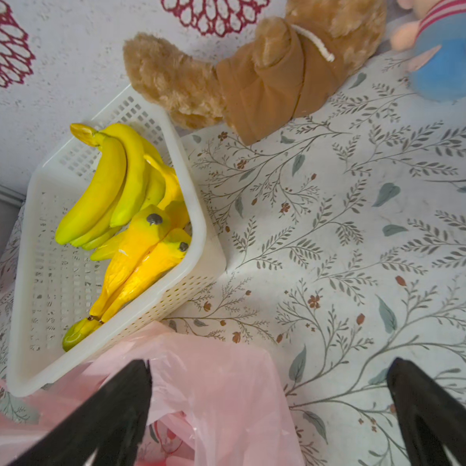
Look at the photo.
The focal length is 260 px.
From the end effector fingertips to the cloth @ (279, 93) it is 28.6 cm.
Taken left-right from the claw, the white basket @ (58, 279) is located 30.4 cm left.
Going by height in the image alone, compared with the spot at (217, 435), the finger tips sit higher.
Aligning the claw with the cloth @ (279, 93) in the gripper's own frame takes 0.5 cm right and 8.4 cm up.
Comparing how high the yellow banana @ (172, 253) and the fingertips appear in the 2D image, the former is higher.
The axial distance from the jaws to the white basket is 23.4 cm.
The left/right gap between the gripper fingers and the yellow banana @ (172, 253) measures 9.5 cm left.
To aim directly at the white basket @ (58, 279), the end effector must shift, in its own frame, down.
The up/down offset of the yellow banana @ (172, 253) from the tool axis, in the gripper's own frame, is 4.0 cm down.
